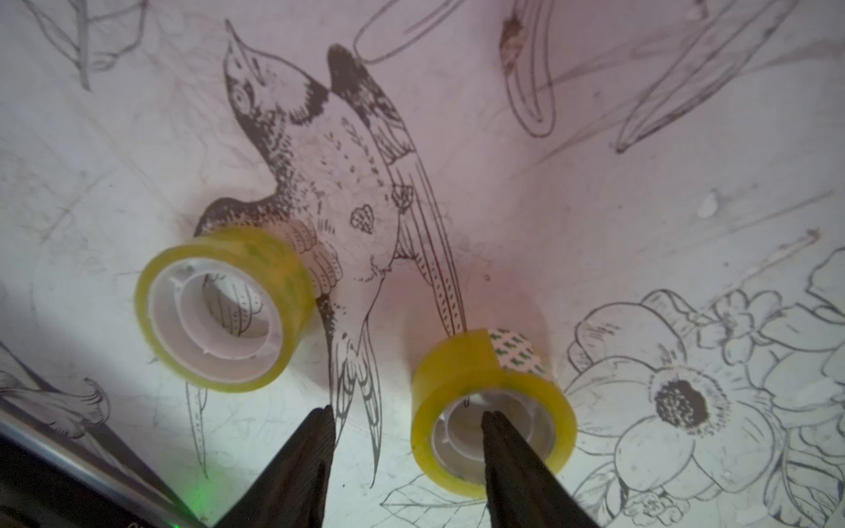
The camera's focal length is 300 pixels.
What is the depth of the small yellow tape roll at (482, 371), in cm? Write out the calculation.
Physical span ≈ 4.1 cm
Edge pixels: (411, 436), (556, 386)
Span in pixels = √((556 − 411)² + (436 − 386)²) = 153 px
Depth = focal length × physical span ÷ span in pixels = 300 × 4.1 ÷ 153 = 8.0 cm
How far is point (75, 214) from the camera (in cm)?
8.7
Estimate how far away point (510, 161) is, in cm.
8.0
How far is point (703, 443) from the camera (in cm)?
10.8
